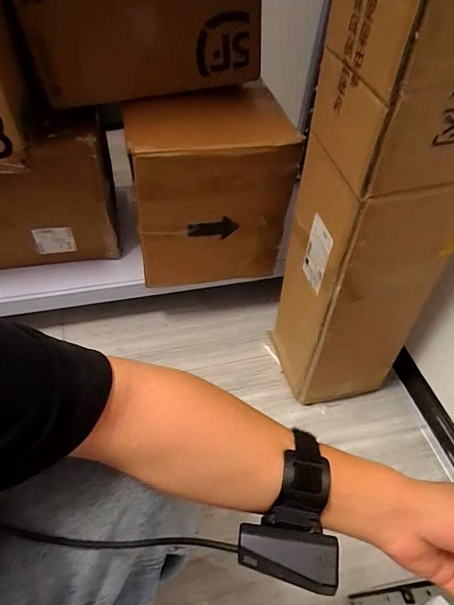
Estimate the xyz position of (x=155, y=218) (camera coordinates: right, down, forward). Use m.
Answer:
(-0.139, -0.162, 0.765)

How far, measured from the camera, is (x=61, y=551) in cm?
31.5

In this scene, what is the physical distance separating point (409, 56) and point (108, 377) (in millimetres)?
396

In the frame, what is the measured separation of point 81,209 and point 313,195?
0.473 metres

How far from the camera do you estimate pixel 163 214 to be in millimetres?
760

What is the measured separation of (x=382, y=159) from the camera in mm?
452

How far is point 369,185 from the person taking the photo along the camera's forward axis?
47.5 cm

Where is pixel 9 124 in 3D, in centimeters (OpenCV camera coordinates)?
(-33.3, -27.2, 60.3)

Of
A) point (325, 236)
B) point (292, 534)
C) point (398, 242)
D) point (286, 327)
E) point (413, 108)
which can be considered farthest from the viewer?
point (286, 327)

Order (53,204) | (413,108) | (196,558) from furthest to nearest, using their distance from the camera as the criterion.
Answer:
(53,204)
(196,558)
(413,108)

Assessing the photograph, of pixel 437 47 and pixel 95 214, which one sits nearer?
pixel 437 47

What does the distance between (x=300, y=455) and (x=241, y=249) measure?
2.054 feet

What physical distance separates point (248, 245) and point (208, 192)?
176mm

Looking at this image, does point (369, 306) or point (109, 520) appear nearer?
point (109, 520)

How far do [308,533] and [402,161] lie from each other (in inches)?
15.91

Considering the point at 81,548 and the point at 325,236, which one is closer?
the point at 81,548

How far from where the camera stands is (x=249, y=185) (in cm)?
73.6

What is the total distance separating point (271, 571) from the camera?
0.895ft

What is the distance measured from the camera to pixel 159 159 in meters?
0.672

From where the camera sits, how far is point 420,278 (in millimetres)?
622

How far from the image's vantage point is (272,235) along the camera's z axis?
0.852 m

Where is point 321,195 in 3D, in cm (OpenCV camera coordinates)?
(17.1, -19.2, 71.4)

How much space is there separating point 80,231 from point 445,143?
70.9 centimetres
